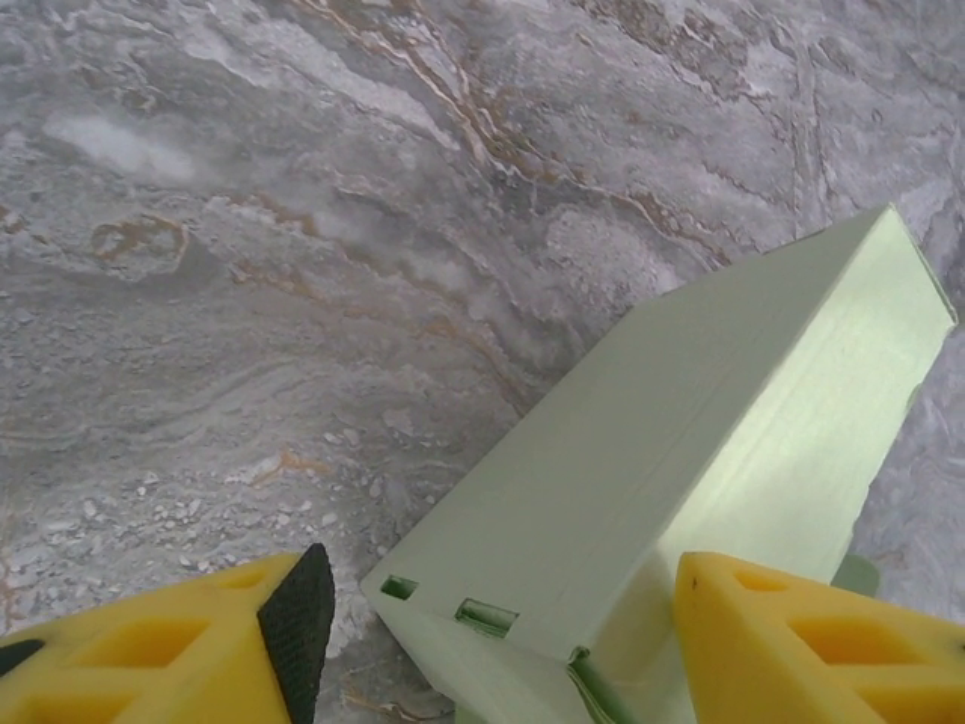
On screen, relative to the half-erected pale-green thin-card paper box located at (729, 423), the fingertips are lower.
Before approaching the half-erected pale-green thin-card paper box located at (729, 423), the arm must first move 0.039 meters to the right and 0.019 meters up.
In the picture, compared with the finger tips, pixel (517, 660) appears lower.
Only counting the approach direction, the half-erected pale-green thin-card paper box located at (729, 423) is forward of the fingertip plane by 0.018 meters.
